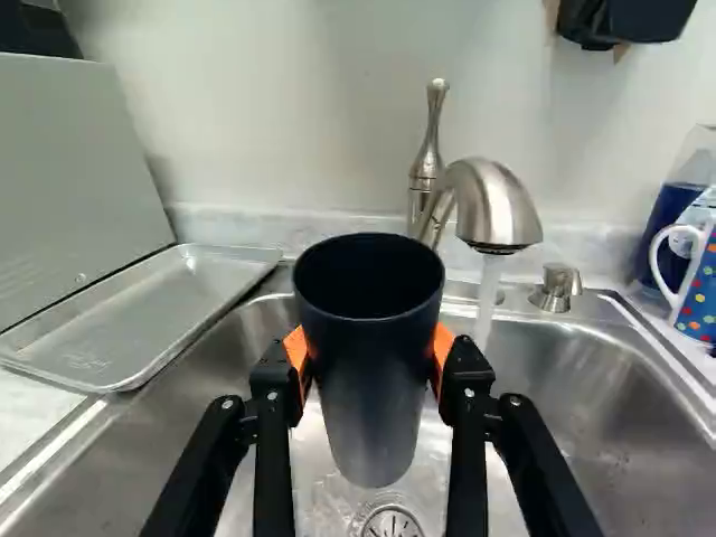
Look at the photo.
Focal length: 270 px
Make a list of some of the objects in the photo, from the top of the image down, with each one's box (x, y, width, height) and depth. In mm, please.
- metal faucet: [408, 78, 135, 176]; 162 mm
- metal baking tray: [0, 244, 282, 149]; 336 mm
- stainless steel sink: [0, 265, 716, 272]; 274 mm

